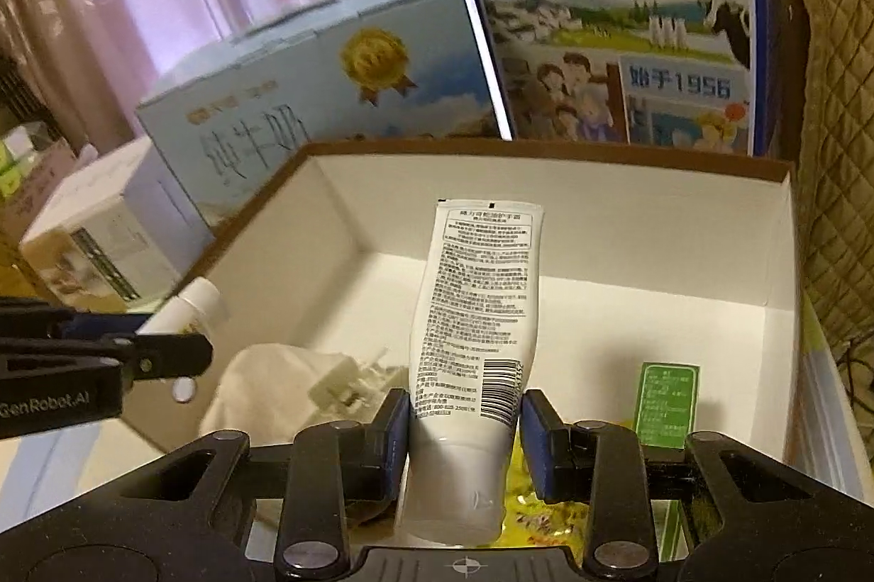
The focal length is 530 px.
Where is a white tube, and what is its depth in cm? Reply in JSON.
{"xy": [474, 352], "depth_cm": 15.1}
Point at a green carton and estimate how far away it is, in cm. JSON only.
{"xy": [666, 402], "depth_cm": 23.4}
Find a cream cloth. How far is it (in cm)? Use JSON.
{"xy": [269, 381], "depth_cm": 32.4}
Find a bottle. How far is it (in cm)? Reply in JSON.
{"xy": [187, 310], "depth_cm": 21.2}
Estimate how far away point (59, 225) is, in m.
0.427
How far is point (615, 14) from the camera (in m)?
0.321
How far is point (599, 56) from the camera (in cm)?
35.5
